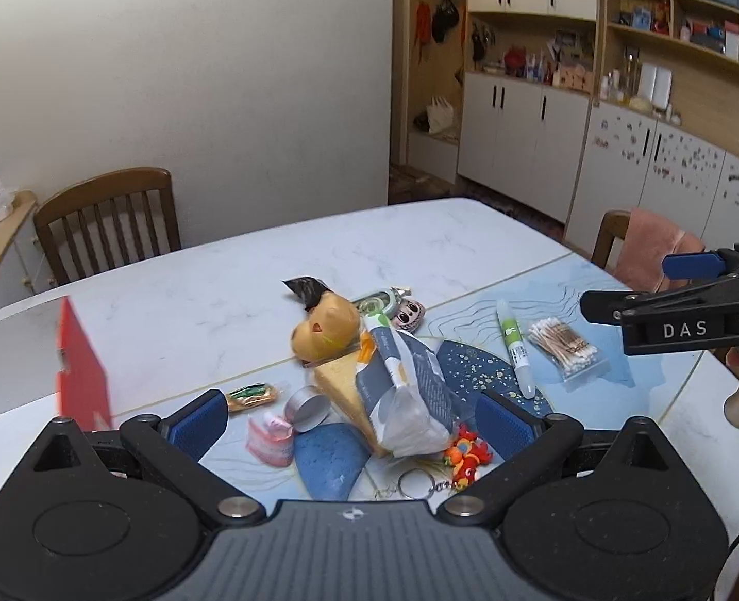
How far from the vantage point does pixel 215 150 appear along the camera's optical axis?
3.599 feet

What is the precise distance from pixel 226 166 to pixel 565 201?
188.7cm

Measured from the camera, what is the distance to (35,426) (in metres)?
0.272

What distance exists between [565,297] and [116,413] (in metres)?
0.569

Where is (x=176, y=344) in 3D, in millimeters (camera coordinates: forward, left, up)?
(397, 218, -51)

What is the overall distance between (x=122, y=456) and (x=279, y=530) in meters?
0.056

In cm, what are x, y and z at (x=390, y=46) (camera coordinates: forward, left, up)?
(121.0, -8.8, 94.3)

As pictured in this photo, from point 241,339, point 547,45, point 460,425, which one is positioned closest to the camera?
point 460,425

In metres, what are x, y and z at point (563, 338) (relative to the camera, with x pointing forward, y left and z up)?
(0.394, -0.218, -0.043)

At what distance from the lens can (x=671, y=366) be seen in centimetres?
37.8

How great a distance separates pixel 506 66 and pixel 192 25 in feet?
7.590

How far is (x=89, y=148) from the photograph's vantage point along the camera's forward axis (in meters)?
0.854

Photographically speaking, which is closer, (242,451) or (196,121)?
(242,451)

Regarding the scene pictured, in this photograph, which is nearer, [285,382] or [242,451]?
[242,451]

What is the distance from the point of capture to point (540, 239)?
0.646m

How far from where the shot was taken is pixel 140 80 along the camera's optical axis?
84.5cm

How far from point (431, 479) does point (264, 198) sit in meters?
1.186

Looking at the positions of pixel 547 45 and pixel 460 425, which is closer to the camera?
pixel 460 425

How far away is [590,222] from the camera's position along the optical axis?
1.948m

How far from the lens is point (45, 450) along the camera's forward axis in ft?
0.206

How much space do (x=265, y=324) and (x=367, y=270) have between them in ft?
0.555

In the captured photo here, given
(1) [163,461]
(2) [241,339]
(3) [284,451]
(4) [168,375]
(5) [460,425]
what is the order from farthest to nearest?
(2) [241,339], (4) [168,375], (5) [460,425], (3) [284,451], (1) [163,461]

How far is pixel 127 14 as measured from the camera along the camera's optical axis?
705 millimetres
